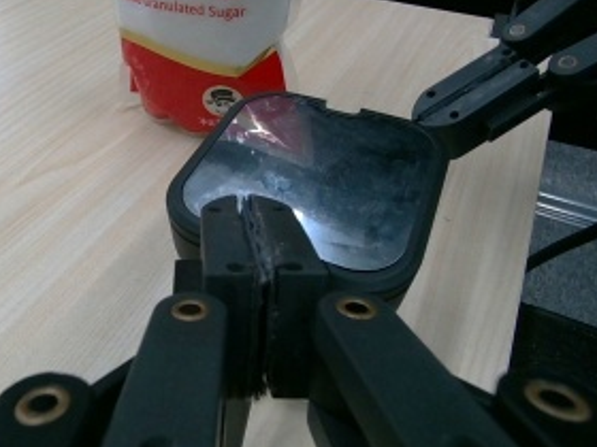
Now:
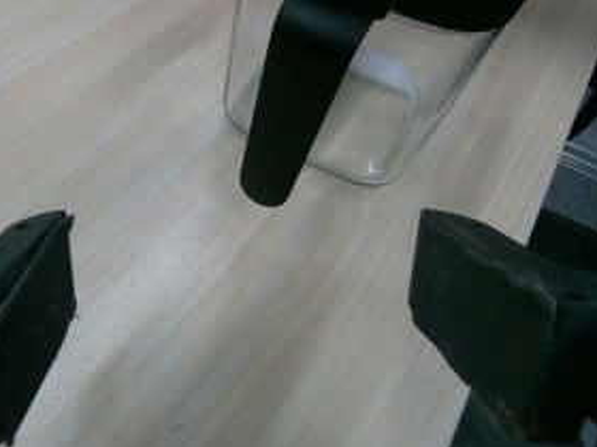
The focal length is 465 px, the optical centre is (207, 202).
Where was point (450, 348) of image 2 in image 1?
on the gripper
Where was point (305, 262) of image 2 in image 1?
out of view
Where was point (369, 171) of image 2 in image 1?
hidden
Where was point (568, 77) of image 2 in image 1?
[510, 244]
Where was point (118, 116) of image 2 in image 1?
[99, 359]
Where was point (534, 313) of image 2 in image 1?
on the gripper
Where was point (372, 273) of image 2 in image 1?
out of view
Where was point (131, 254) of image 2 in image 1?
out of view
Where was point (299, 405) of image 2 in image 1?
out of view
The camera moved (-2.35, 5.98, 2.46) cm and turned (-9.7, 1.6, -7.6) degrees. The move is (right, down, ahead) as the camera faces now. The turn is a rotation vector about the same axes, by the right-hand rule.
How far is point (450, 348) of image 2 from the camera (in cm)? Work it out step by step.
Same point in image 1: it moves with the camera, so can't triangulate
Depth by eye ≈ 8.6 cm
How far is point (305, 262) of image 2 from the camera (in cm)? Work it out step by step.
Same point in image 1: out of view, so can't triangulate
Depth by eye ≈ 14.9 cm
